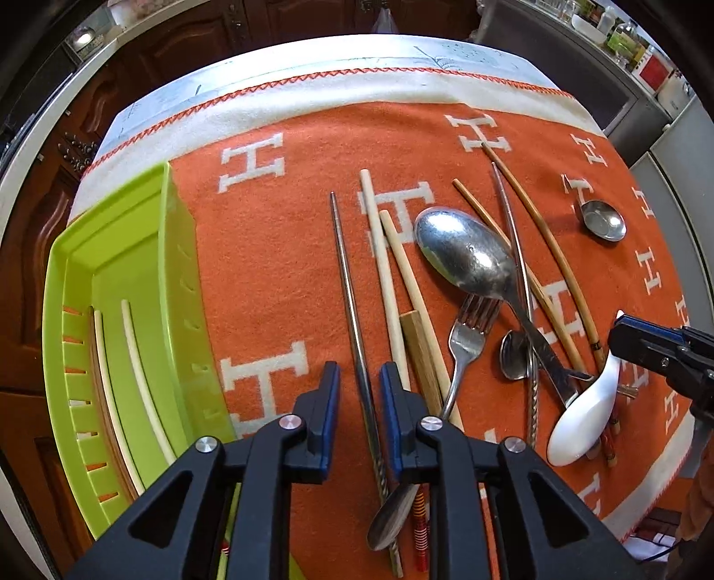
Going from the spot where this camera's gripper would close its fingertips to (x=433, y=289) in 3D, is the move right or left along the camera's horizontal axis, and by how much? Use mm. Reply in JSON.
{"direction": "right", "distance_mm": 41}

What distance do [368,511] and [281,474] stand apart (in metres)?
0.08

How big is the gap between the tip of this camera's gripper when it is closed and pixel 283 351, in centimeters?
3.7

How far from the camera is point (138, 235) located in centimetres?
13.8

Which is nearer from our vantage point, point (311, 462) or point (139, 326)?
point (311, 462)

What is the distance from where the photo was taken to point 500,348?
12.5 cm

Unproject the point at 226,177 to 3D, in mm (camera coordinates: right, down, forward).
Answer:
(-88, -85, 158)

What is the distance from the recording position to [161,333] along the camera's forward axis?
5.10 inches

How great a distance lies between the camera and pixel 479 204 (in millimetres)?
153

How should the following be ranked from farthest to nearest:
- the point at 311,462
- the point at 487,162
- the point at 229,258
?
the point at 487,162
the point at 229,258
the point at 311,462

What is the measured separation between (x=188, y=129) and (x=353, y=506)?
0.30 m

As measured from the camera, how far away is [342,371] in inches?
5.10

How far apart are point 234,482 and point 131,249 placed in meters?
0.17

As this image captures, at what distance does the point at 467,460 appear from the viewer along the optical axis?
60 millimetres

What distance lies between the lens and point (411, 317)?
0.13m

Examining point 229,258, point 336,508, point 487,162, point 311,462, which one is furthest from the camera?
point 487,162

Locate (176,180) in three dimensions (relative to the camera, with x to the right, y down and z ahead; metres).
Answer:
(-0.133, -0.091, 0.158)

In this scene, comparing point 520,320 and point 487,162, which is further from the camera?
point 487,162

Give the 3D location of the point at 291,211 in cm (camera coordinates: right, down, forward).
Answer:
(-3.7, -5.3, 15.1)

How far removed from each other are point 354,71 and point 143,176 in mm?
210

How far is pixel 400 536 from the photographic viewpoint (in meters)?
0.11

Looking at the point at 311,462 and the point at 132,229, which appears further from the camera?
the point at 132,229

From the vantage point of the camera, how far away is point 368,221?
150 mm

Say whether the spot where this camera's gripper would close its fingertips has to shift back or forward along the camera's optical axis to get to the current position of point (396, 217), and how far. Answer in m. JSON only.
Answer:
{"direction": "forward", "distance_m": 0.021}

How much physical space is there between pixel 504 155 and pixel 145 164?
30.1cm

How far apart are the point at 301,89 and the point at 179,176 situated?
0.13m

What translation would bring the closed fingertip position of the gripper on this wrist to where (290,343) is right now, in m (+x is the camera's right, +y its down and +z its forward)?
(-0.032, -0.015, 0.002)
